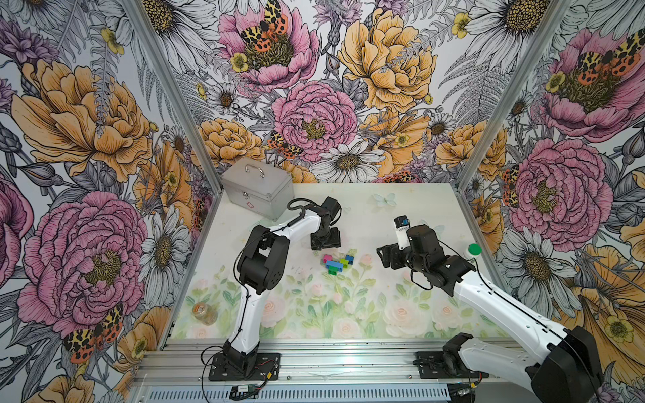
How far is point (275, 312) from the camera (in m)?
0.859
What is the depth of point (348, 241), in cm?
104.6
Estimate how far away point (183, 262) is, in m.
0.997
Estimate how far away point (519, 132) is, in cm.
90.0
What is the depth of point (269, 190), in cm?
101.6
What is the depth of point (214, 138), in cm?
106.8
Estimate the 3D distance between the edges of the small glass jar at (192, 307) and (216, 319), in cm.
9.1
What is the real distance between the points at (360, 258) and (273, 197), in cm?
42.0
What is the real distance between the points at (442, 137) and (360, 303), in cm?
75.4
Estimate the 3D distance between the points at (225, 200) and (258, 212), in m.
0.181
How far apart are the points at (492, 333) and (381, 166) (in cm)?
76.1
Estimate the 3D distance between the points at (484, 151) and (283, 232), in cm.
96.2
